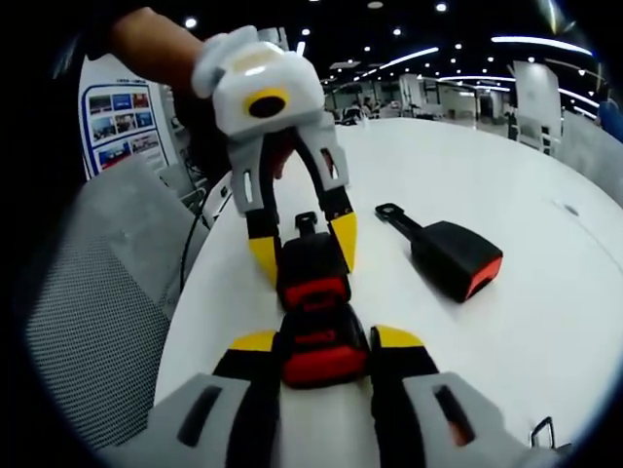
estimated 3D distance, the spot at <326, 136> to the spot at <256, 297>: 0.146 meters
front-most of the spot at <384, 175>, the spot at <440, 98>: the spot at <384, 175>
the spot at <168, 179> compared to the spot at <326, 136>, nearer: the spot at <326, 136>
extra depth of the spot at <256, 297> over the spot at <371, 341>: 0.064 meters
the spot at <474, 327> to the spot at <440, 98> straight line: 6.534 meters
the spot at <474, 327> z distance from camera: 0.102 meters
